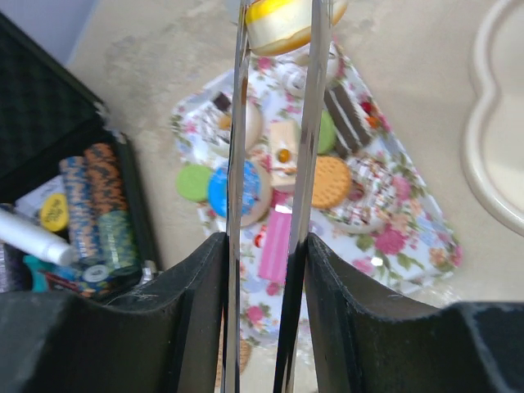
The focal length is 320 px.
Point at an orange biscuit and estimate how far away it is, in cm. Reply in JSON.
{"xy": [332, 186], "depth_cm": 27.6}
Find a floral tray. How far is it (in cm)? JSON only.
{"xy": [419, 251], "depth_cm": 28.2}
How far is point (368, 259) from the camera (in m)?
0.296
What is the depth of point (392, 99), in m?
0.321
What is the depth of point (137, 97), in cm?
44.6
